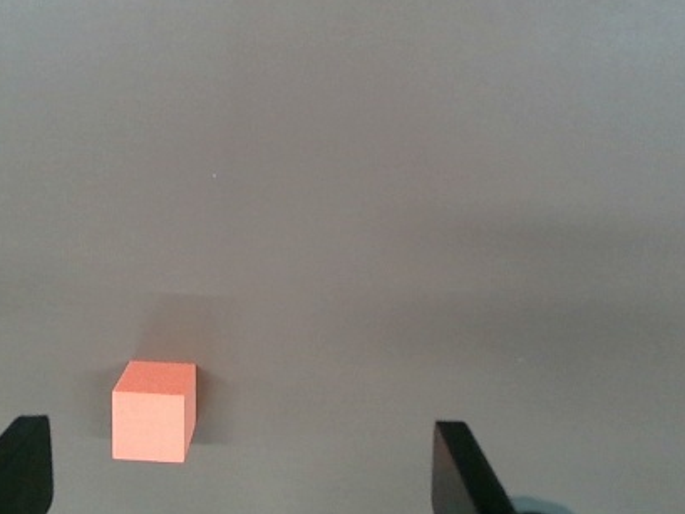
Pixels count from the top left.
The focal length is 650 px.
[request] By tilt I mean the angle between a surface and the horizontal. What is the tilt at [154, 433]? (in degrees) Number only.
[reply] 3
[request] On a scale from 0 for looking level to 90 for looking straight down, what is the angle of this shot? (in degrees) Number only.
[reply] 72
